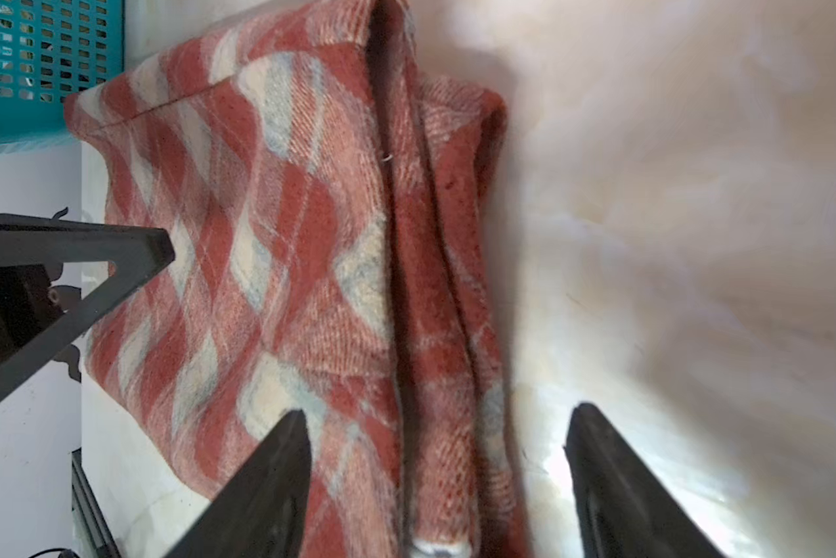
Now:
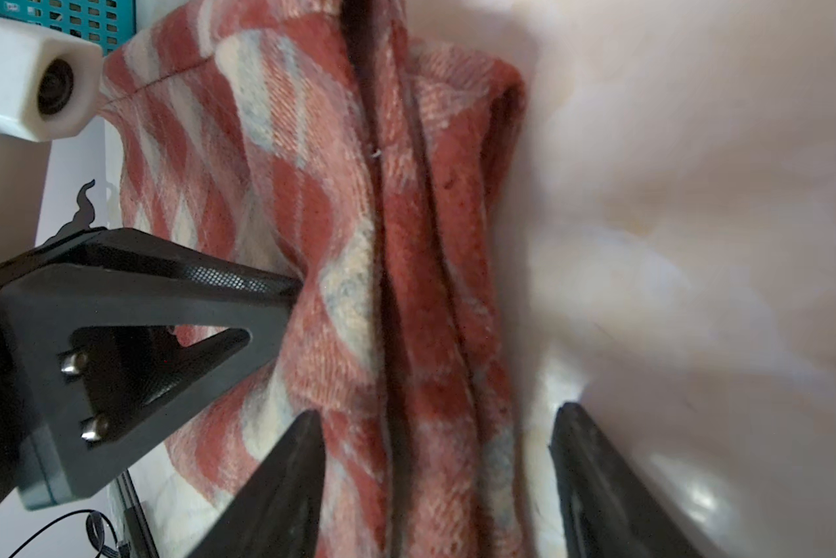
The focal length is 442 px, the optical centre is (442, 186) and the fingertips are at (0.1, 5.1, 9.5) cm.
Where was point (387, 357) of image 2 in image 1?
[397, 328]
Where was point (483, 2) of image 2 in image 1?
[472, 44]
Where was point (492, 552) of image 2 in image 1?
[488, 487]
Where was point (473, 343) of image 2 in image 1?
[469, 314]
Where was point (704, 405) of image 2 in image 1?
[648, 348]
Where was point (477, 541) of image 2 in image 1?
[476, 476]
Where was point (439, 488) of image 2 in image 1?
[444, 433]
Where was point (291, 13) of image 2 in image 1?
[327, 40]
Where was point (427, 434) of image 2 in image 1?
[432, 391]
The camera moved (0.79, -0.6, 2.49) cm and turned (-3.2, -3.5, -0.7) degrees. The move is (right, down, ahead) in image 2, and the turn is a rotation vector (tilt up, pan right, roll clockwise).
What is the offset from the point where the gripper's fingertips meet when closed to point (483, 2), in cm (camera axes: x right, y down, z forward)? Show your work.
In image 1: (472, 44)
Lens distortion: small
Without the rotation = (472, 44) rotated by (3.2, 3.5, 0.7) degrees = (502, 16)
Disparity in x = 502 - 483 = 19 px
Pixels from centre = 502 - 442 = 60 px
Depth = (focal length × move right - pixels from centre × move ahead) / disparity = (442 × 0.79 - 60 × 2.49) / 19 = (349.18 - 149.4) / 19 = 199.78 / 19 = 10.5 cm
Right of the camera ≈ 1.0 cm
Down from the camera ≈ -4.1 cm
From the fingertips = (right, down, depth) - fingertips = (1.0, -4.1, 10.5) - (0.1, 5.1, 9.5) = (0.9, -9.2, 1.0) cm
Between the fingers? no
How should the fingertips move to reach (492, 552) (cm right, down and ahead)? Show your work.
In image 1: (488, 487)
Lens distortion: small
Without the rotation = (488, 487) rotated by (3.2, 3.5, 0.7) degrees = (510, 455)
Disparity in y = 455 - 552 = -97 px
Pixels from centre = 455 - 186 = 269 px
Depth = (focal length × move down - pixels from centre × move ahead) / disparity = (442 × (-0.6) - 269 × 2.49) / (-97) = (-265.2 - 669.81) / (-97) = -935.01 / (-97) = 9.6 cm
Right of the camera ≈ 1.1 cm
Down from the camera ≈ 7.5 cm
From the fingertips = (right, down, depth) - fingertips = (1.1, 7.5, 9.6) - (0.1, 5.1, 9.5) = (1.0, 2.4, 0.1) cm
Between the fingers? no
